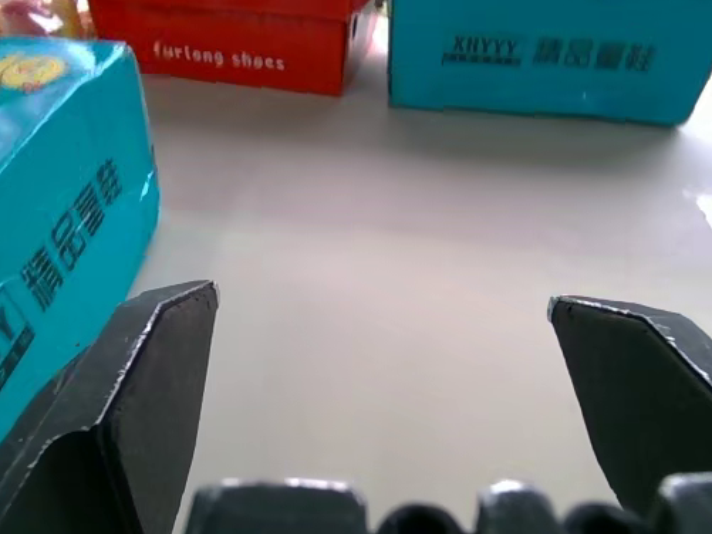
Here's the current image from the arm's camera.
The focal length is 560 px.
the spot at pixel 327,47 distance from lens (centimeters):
35.6
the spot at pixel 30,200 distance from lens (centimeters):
15.6
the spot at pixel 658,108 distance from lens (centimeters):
35.9
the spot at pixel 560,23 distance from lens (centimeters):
34.0
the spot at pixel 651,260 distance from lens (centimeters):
26.2
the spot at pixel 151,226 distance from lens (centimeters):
25.3
